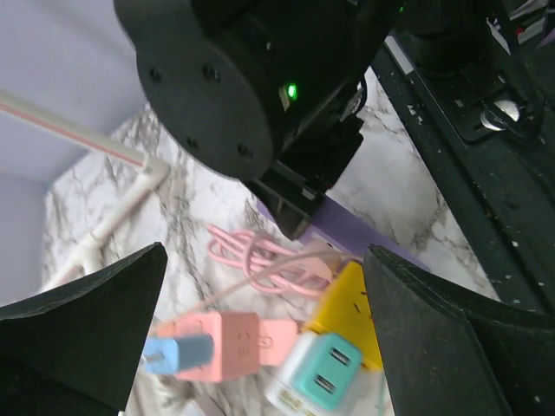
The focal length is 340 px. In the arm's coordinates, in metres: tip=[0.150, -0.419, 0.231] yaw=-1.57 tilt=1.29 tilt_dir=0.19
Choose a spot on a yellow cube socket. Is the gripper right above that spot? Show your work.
Yellow cube socket: pixel (343, 314)
Spot straight below the gripper: (397, 299)
Error right in the image ~ -0.015 m
Error up in the image ~ -0.018 m
Image right, in the arm's axes = (cos(yaw), sin(yaw)) = (cos(-1.57), sin(-1.57)) = (0.001, -1.000)
Image up, in the arm's axes = (-sin(yaw), cos(yaw)) = (1.000, 0.001)
Move = error right * image right + error up * image up = -0.015 * (0.001, -1.000) + (-0.018) * (1.000, 0.001) = (-0.018, 0.015) m
New position = tip + move = (0.150, -0.419) + (-0.018, 0.015) = (0.132, -0.404) m
Distance to move = sqrt((-0.018)**2 + 0.015**2) = 0.023 m
Lined up (within 0.02 m)? 0.023 >= 0.02, so no
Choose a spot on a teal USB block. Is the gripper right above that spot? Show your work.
Teal USB block: pixel (326, 373)
Spot straight below the gripper: (397, 299)
Error right in the image ~ -0.017 m
Error up in the image ~ -0.055 m
Image right, in the arm's axes = (cos(yaw), sin(yaw)) = (cos(-1.57), sin(-1.57)) = (0.001, -1.000)
Image up, in the arm's axes = (-sin(yaw), cos(yaw)) = (1.000, 0.001)
Move = error right * image right + error up * image up = -0.017 * (0.001, -1.000) + (-0.055) * (1.000, 0.001) = (-0.055, 0.017) m
New position = tip + move = (0.150, -0.419) + (-0.055, 0.017) = (0.095, -0.402) m
Distance to move = sqrt((-0.055)**2 + 0.017**2) = 0.058 m
Lined up (within 0.02 m)? 0.058 >= 0.02, so no
